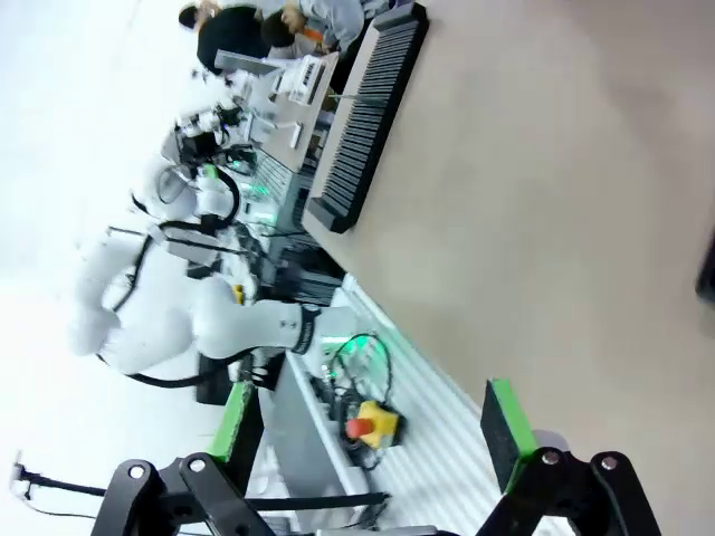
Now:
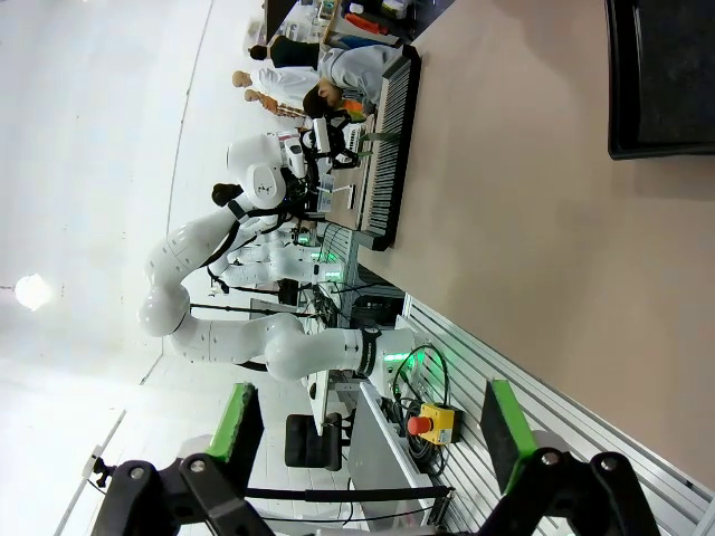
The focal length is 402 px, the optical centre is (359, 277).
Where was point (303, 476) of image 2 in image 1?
[211, 412]
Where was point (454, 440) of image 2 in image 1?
[393, 444]
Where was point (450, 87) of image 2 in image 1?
[468, 73]
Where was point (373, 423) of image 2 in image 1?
[300, 398]
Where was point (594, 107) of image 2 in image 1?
[678, 201]
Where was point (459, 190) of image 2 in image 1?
[460, 204]
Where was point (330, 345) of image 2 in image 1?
[265, 321]
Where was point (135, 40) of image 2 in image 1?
out of view
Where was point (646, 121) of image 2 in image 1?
out of view
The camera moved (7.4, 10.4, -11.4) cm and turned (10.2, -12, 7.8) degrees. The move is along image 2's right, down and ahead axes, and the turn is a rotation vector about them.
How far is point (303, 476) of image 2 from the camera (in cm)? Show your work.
Same point in image 1: (211, 412)
Lens distortion: too large to triangulate
Depth by eye: about 321.6 cm
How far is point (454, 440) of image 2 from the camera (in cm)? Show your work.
Same point in image 1: (393, 444)
Lens distortion: too large to triangulate
Depth by eye: about 78.5 cm
